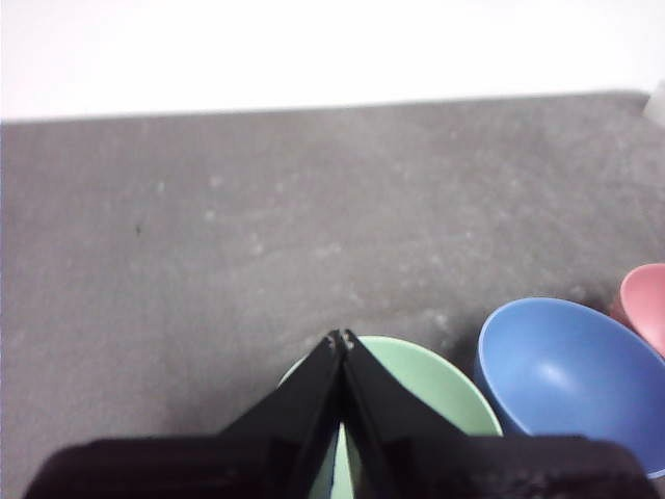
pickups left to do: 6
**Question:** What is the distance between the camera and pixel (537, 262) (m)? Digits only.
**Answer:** 0.547

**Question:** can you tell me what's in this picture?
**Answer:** a dark gripper is in front of a green bowl on a grey surface, with a blue bowl and part of a pinkish-red one to the right.

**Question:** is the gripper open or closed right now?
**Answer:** the gripper looks closed, with its fingertips together.

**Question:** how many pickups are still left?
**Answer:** there are 6 pickups left.

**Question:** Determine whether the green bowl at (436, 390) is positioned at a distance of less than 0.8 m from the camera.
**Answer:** Yep

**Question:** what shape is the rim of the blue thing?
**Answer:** round, like a circle

